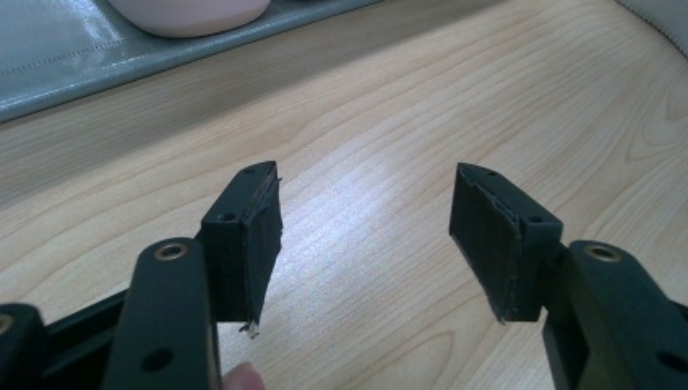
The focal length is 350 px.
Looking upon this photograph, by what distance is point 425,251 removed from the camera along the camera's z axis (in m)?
0.170

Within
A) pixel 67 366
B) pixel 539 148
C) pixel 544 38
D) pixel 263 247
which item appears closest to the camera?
pixel 67 366

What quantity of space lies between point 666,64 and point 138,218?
41.3 cm

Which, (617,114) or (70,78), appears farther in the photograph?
(617,114)

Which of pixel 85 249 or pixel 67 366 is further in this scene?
pixel 85 249

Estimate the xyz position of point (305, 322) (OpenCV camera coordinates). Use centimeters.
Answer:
(-1.6, 5.2, 14.4)

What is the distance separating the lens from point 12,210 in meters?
0.145

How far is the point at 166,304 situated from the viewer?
6.1 cm

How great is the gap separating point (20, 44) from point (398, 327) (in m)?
0.238

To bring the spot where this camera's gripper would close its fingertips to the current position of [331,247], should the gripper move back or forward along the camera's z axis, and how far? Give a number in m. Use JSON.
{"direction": "forward", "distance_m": 0.055}

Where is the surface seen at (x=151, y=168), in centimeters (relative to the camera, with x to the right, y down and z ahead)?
(-9.1, -1.3, 16.6)

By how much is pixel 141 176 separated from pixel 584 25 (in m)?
0.368

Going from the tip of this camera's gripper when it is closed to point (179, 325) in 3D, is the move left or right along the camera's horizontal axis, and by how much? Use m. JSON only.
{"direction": "left", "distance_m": 0.031}

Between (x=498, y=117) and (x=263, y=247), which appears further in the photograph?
(x=498, y=117)

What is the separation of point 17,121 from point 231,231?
162mm

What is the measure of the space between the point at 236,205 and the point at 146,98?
13.9 centimetres

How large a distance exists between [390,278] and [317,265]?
0.034 metres

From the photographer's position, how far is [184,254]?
0.243 ft

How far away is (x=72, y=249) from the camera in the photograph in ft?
0.465

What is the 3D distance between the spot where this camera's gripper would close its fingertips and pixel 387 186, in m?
0.079

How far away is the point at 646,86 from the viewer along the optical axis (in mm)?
278

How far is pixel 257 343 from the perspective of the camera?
137mm

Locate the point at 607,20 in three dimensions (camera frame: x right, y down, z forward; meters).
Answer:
(0.242, -0.161, 0.321)

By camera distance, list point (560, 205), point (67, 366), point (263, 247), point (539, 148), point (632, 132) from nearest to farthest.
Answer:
point (67, 366) < point (263, 247) < point (560, 205) < point (539, 148) < point (632, 132)

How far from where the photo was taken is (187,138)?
17.7 centimetres

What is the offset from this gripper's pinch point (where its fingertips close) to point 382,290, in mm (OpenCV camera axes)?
(12, 47, 49)

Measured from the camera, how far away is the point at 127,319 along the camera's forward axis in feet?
0.190
